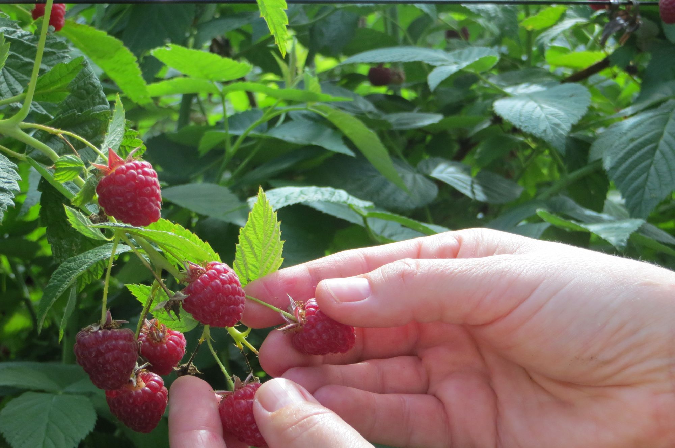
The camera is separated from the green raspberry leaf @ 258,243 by 27.2 cm.
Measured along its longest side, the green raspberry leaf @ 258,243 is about 2.9 cm.
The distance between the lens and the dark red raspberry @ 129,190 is 23.9 cm.
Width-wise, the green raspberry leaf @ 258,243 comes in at 1.4 cm.
